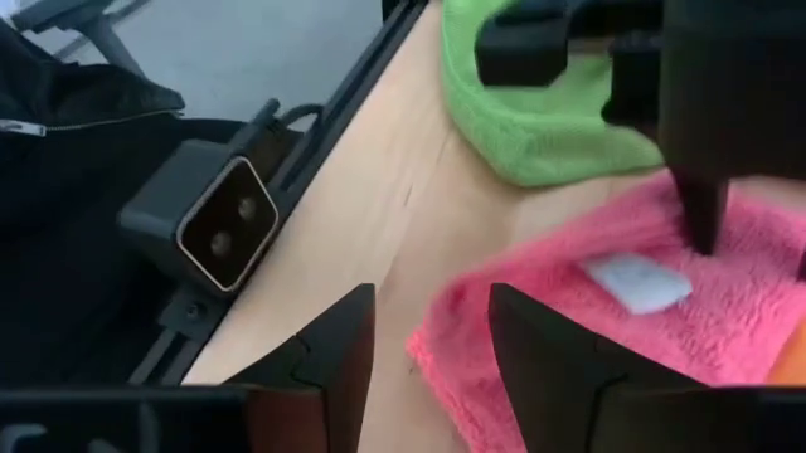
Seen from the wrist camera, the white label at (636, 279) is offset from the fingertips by 7.8cm to the right.
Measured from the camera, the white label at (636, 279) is 15.3cm away.
